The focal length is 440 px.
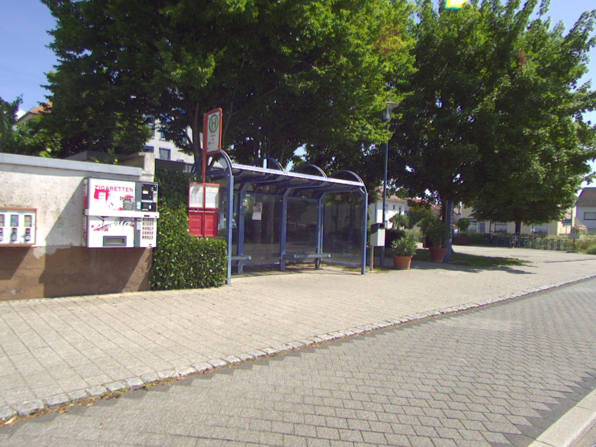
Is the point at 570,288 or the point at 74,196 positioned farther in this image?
the point at 570,288

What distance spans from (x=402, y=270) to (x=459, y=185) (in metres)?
5.41

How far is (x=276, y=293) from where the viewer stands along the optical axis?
7713mm

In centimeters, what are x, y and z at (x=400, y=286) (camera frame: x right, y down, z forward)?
(209, 128, 946)

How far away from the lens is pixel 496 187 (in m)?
15.8

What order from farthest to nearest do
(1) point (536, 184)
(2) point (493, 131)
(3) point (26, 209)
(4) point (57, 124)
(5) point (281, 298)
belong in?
(1) point (536, 184)
(2) point (493, 131)
(4) point (57, 124)
(5) point (281, 298)
(3) point (26, 209)

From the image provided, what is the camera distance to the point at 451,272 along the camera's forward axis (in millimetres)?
12978

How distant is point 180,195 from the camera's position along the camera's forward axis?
26.4 feet

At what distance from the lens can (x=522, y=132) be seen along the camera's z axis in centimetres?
1492

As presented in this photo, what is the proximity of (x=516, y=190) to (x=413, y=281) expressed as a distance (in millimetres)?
9670

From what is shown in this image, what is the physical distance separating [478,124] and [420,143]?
3046 millimetres

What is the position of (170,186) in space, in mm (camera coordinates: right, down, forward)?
(-2392, -671, 8038)

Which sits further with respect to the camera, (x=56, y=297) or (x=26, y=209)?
(x=56, y=297)

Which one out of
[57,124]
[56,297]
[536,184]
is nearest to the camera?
[56,297]

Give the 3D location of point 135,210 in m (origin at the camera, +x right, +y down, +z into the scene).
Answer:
(-2.56, -0.20, 6.72)

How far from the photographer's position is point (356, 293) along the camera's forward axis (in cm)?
837

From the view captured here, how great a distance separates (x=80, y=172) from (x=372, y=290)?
5693 millimetres

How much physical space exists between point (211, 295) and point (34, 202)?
2.99 m

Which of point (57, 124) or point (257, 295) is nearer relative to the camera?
point (257, 295)

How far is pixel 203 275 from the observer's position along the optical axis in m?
7.83

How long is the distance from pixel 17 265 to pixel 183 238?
265 cm

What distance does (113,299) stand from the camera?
625 cm

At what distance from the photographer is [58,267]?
621cm
